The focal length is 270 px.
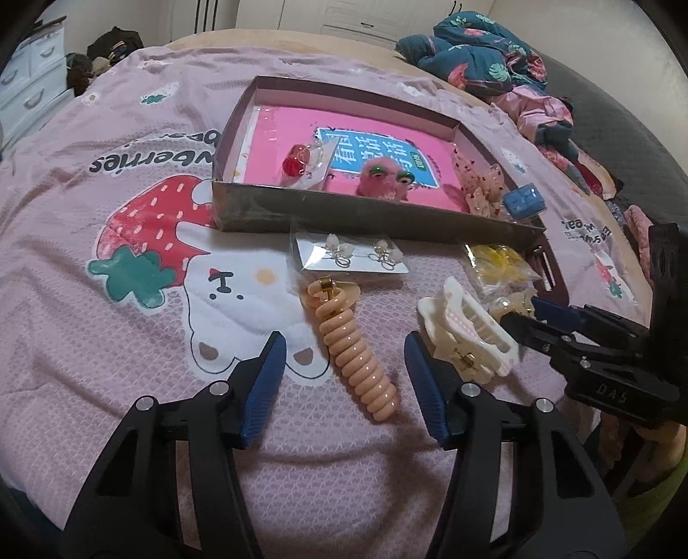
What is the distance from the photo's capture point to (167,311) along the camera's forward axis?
0.110 metres

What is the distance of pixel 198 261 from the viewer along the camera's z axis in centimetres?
13.5

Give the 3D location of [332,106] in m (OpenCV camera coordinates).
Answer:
(-0.015, -0.217, 0.294)

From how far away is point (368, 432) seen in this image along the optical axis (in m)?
0.108

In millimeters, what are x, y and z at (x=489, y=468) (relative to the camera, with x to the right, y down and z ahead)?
(34, 45, 42)

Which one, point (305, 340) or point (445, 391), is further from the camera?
point (305, 340)

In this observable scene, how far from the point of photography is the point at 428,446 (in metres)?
0.110

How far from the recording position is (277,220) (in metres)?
0.155

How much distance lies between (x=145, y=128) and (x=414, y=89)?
53.5 centimetres

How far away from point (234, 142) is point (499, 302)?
0.243m

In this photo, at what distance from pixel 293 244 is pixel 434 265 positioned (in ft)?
0.323

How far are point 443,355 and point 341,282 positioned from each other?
2.81 inches

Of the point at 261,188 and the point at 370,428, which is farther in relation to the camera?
the point at 261,188

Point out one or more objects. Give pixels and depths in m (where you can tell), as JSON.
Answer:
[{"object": "peach spiral hair tie", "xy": [355, 350]}, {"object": "shallow brown box", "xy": [369, 216], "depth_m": 0.163}, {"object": "pink fuzzy clip", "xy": [384, 177], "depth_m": 0.188}, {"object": "red charm", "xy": [297, 161], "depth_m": 0.180}, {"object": "earring card", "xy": [351, 255], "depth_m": 0.151}]

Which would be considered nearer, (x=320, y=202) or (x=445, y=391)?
(x=445, y=391)

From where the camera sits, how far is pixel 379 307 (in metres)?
0.150

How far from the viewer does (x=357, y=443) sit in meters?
0.103

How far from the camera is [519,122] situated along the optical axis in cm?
74.7
